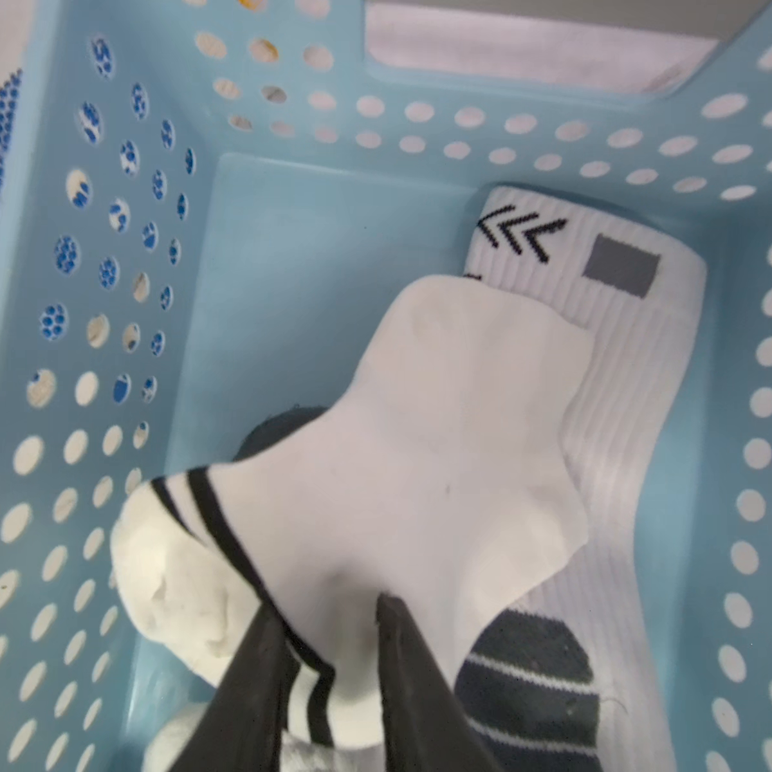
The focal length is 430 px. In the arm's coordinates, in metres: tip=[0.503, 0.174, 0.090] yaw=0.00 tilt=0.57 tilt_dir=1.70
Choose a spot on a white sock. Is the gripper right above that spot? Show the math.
White sock: pixel (621, 277)
Where the gripper would land: (334, 607)
Error right in the image ≈ 0.092 m
Error up in the image ≈ 0.086 m
Image right, in the arm's axes = (cos(yaw), sin(yaw)) = (cos(0.00), sin(0.00)) = (1.000, 0.000)
Image up, in the arm's axes = (-sin(yaw), cos(yaw)) = (0.000, 1.000)
Move = error right × image right + error up × image up = 0.092 × (1.000, 0.000) + 0.086 × (0.000, 1.000) = (0.092, 0.086) m
Goal = tip + move = (0.503, 0.174) + (0.092, 0.086) = (0.595, 0.260) m
Distance to move = √(0.092² + 0.086²) = 0.126 m
Lined up (within 0.02 m)? 0.126 ≥ 0.02, so no
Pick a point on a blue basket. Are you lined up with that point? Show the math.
Blue basket: pixel (217, 231)
Where the gripper would land: (334, 607)
Error right in the image ≈ -0.049 m
Error up in the image ≈ 0.109 m
Image right, in the arm's axes = (cos(yaw), sin(yaw)) = (cos(0.00), sin(0.00)) = (1.000, 0.000)
Image up, in the arm's axes = (-sin(yaw), cos(yaw)) = (0.000, 1.000)
Move = error right × image right + error up × image up = -0.049 × (1.000, 0.000) + 0.109 × (0.000, 1.000) = (-0.049, 0.109) m
Goal = tip + move = (0.503, 0.174) + (-0.049, 0.109) = (0.454, 0.283) m
Distance to move = √((-0.049)² + 0.109²) = 0.120 m
Lined up (within 0.02 m)? 0.120 ≥ 0.02, so no
